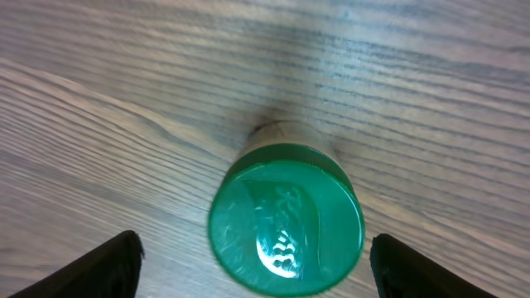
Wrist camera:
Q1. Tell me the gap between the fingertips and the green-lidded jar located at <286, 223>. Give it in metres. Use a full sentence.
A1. The green-lidded jar located at <286, 223> sits 0.018 meters from the gripper's fingertips.

